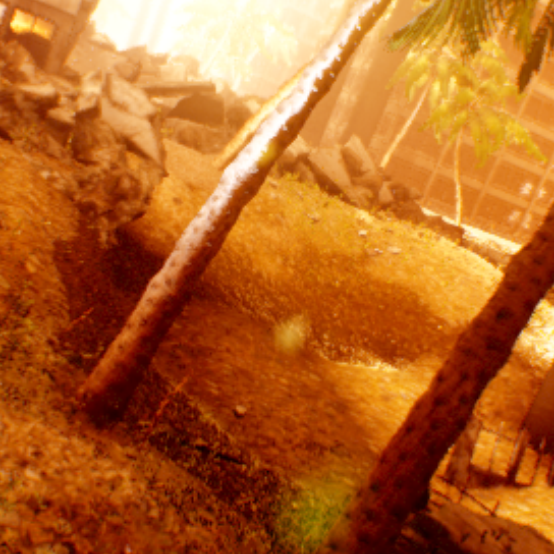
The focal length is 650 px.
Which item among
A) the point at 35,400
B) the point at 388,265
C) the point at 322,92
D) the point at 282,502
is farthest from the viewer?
the point at 388,265

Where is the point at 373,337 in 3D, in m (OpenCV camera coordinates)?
(2.69, 1.60, 18.32)

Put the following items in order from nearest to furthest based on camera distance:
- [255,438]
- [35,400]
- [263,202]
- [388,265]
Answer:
[35,400]
[255,438]
[263,202]
[388,265]

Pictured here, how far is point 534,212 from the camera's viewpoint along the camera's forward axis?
56.0 metres

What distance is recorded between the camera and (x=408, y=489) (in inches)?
207

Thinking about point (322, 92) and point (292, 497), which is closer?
point (322, 92)

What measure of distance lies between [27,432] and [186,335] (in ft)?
23.6

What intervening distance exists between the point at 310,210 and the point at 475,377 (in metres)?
14.8

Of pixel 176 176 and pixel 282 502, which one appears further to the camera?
pixel 176 176

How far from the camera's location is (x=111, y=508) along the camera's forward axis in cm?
526

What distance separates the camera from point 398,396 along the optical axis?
15405 mm

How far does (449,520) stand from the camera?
8.61 m

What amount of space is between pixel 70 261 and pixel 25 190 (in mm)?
1628

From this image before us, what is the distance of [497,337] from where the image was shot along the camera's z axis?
551cm

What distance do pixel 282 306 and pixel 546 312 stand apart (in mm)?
11405

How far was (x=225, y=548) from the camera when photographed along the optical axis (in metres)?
5.64

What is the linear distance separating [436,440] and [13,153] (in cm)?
1040

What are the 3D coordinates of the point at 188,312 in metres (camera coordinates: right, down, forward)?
(-1.90, 0.71, 14.07)

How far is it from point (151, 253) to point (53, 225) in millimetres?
3642

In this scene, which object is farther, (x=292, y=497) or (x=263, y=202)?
(x=263, y=202)

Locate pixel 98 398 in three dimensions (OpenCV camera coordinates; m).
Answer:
(-1.82, 1.21, 6.76)

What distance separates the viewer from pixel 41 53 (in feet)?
70.0

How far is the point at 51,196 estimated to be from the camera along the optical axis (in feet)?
40.3
